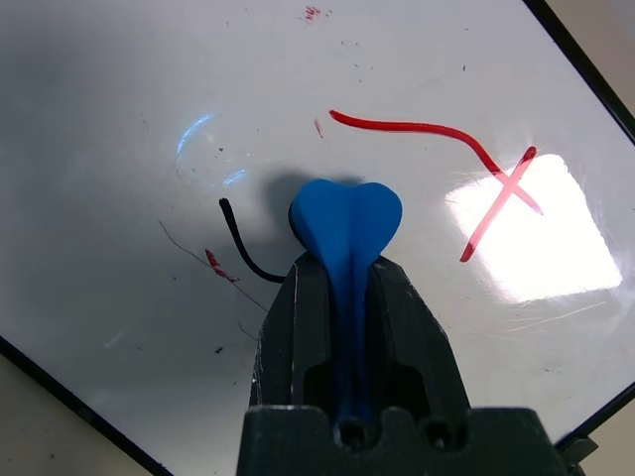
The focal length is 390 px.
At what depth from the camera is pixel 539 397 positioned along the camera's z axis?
14.4cm

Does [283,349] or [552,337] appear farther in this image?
[552,337]

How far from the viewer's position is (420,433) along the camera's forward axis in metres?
0.061

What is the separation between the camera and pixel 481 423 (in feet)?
0.204

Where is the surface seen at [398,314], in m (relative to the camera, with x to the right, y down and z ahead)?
(0.020, 0.018, 0.092)

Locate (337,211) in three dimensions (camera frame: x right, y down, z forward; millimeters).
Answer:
(7, -8, 112)

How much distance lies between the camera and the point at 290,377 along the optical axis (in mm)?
76

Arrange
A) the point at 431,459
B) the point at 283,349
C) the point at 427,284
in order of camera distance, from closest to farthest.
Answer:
the point at 431,459 → the point at 283,349 → the point at 427,284

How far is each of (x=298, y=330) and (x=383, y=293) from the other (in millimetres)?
25

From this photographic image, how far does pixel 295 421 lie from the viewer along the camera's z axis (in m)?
0.061

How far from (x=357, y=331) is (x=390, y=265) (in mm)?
20

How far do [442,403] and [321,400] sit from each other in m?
0.024

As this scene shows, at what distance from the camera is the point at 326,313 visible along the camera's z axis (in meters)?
0.089

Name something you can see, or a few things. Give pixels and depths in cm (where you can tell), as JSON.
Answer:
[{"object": "black stroke", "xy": [240, 243], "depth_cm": 13.1}, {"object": "red cross stroke", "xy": [486, 223]}]

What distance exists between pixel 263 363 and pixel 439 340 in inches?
1.52

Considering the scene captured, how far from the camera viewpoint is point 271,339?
8.5cm

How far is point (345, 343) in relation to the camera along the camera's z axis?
101mm

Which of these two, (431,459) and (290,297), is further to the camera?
(290,297)
